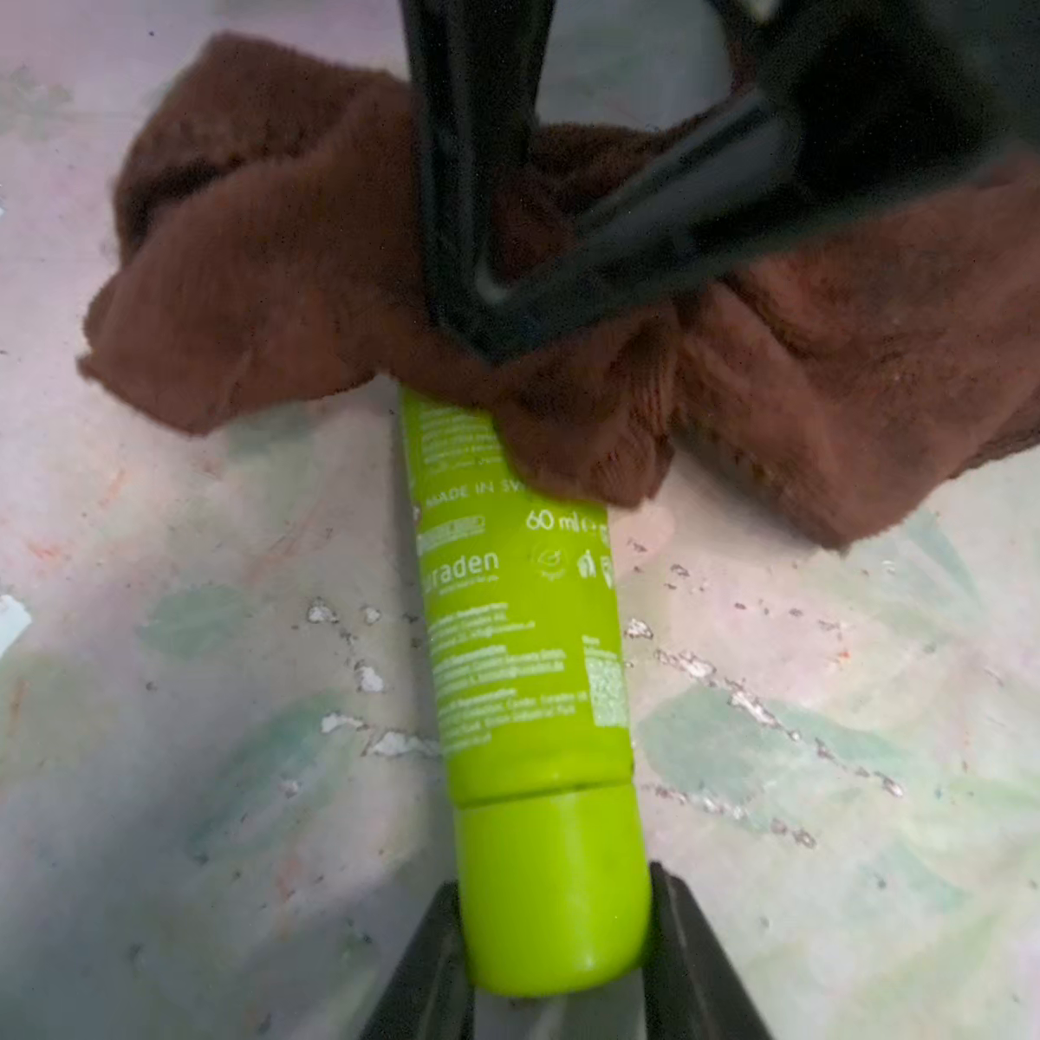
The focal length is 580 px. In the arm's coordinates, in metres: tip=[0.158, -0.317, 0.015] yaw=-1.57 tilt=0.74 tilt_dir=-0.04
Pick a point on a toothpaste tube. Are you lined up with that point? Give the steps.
Toothpaste tube: at (526, 650)
Where the gripper would land if lowered vertically: (560, 879)
Offset right in the image ≈ -0.005 m
Offset up in the image ≈ 0.033 m
Image right, in the arm's axes = (cos(yaw), sin(yaw)) = (cos(-1.57), sin(-1.57)) = (0.001, -1.000)
Image up, in the arm's axes = (-sin(yaw), cos(yaw)) = (1.000, 0.001)
Move = offset right × image right + offset up × image up = -0.005 × (0.001, -1.000) + 0.033 × (1.000, 0.001) = (0.033, 0.005) m
Target = tip + move = (0.158, -0.317) + (0.033, 0.005) = (0.191, -0.312) m
Length of the move = √(0.033² + 0.005²) = 0.033 m
Lined up (within 0.02 m)? 0.033 ≥ 0.02, so no
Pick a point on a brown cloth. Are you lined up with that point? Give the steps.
Brown cloth: at (869, 360)
Where the gripper would land if lowered vertically: (560, 879)
Offset right in the image ≈ 0.057 m
Offset up in the image ≈ 0.082 m
Image right, in the arm's axes = (cos(yaw), sin(yaw)) = (cos(-1.57), sin(-1.57)) = (0.001, -1.000)
Image up, in the arm's axes = (-sin(yaw), cos(yaw)) = (1.000, 0.001)
Move = offset right × image right + offset up × image up = 0.057 × (0.001, -1.000) + 0.082 × (1.000, 0.001) = (0.082, -0.057) m
Target = tip + move = (0.158, -0.317) + (0.082, -0.057) = (0.240, -0.374) m
Length of the move = √(0.082² + (-0.057)²) = 0.100 m
Lined up (within 0.02 m)? 0.100 ≥ 0.02, so no
